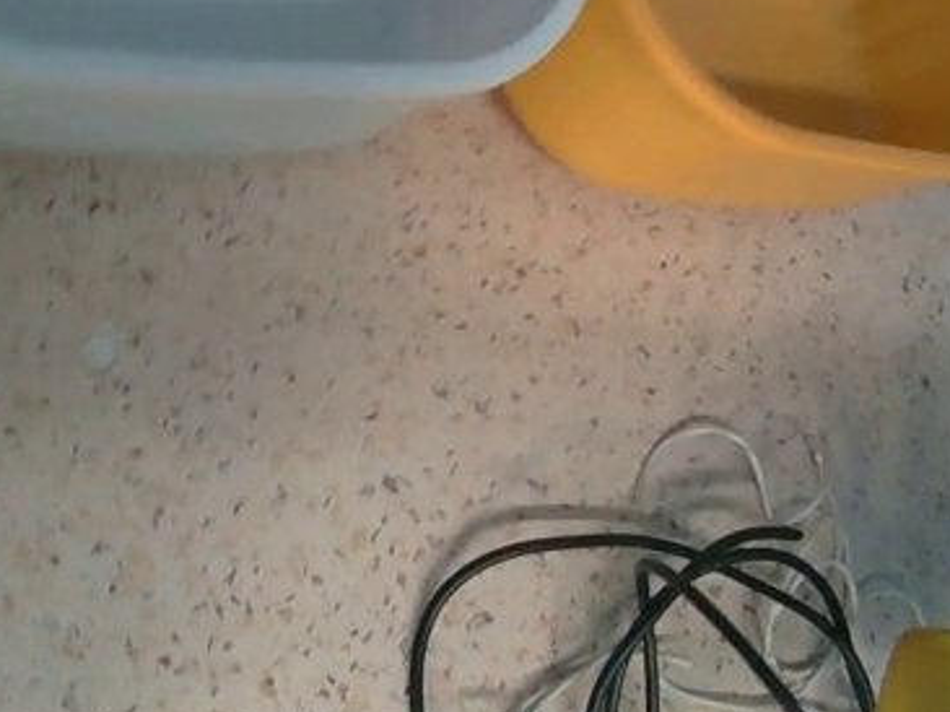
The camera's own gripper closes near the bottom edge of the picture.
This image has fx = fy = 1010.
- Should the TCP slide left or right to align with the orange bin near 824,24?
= right
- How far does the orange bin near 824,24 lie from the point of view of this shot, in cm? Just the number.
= 32.6
